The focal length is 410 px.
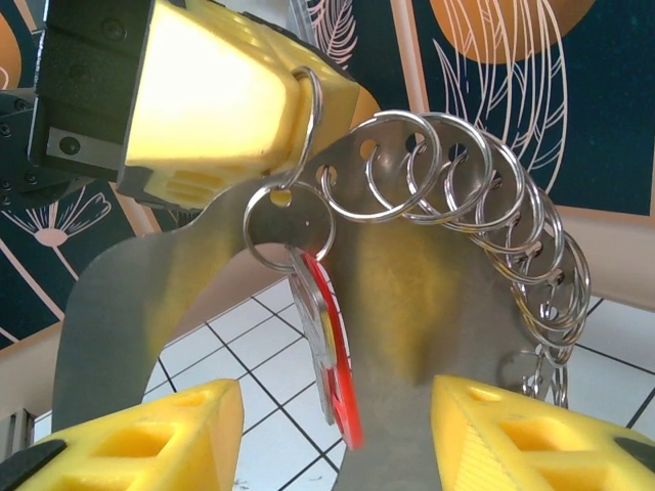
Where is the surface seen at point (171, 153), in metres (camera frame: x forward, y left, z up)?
(0.081, 0.031, 0.019)

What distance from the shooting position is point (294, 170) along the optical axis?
0.256ft

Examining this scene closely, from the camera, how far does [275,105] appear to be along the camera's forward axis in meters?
0.073

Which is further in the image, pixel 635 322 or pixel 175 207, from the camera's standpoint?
pixel 635 322

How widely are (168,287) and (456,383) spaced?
0.202ft

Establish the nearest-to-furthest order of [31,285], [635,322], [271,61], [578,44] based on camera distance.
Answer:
[271,61]
[578,44]
[635,322]
[31,285]

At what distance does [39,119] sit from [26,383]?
728 millimetres

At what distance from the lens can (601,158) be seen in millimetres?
482

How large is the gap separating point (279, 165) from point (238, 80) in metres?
0.017

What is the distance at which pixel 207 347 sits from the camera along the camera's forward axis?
0.688m

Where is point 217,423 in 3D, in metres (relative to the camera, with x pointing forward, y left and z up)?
(0.076, 0.021, -0.033)

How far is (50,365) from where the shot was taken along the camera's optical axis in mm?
682

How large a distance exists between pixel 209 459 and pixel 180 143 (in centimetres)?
6.0

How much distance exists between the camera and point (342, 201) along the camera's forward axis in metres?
0.082

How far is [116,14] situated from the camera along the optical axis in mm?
119

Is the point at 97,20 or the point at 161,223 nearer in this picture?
the point at 97,20

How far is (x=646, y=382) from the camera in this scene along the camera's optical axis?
40.7cm

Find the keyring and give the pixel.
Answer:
(319, 329)
